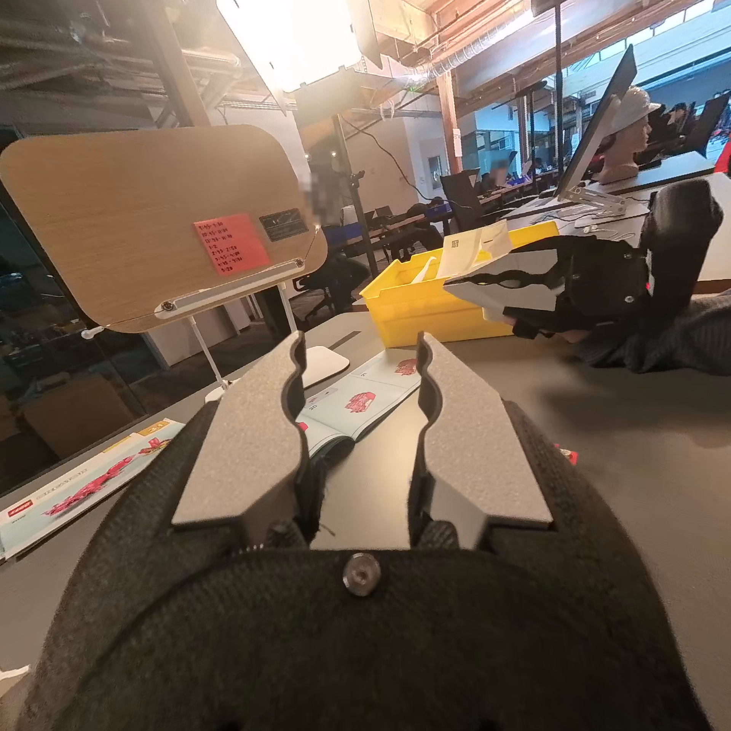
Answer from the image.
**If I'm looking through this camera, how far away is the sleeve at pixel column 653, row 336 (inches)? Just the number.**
10.2

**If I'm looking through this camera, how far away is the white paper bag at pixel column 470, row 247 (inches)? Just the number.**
18.9

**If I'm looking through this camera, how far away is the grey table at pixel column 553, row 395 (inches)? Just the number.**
11.5

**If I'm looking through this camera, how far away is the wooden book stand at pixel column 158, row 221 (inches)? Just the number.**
15.6

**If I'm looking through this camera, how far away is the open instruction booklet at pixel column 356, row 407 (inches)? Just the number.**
14.4

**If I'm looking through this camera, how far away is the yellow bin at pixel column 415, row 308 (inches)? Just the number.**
17.6

